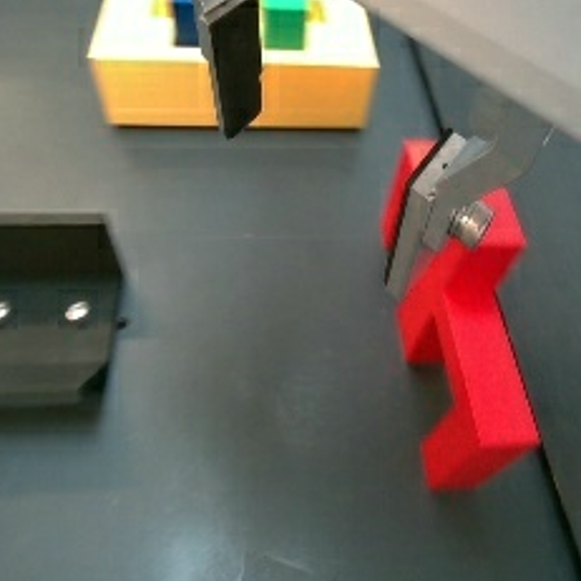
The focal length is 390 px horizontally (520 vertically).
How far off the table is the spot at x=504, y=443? 6.7 centimeters
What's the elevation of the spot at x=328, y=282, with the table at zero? 0.0 centimeters
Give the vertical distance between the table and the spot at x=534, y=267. 3.1 centimeters
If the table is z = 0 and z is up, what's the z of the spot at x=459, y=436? 5.0 centimeters
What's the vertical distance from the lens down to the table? 24.4 centimeters
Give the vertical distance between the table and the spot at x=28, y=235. 4.1 centimeters
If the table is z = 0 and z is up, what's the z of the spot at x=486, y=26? 21.2 centimeters
